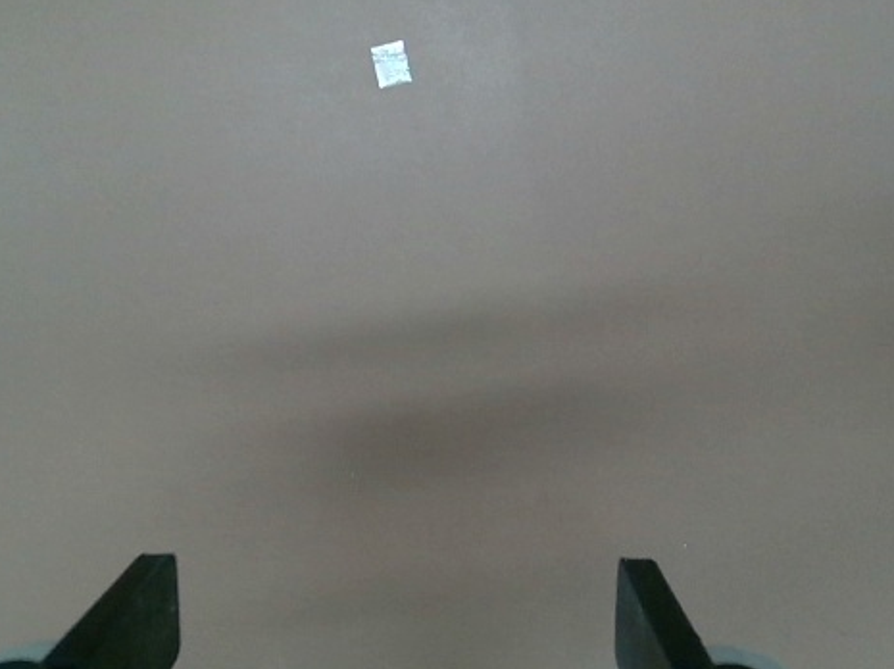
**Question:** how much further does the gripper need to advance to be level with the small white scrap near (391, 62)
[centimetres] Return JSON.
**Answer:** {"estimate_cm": 38.8}

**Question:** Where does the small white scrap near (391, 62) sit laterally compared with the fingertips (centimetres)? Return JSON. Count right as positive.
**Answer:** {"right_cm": -3.0}

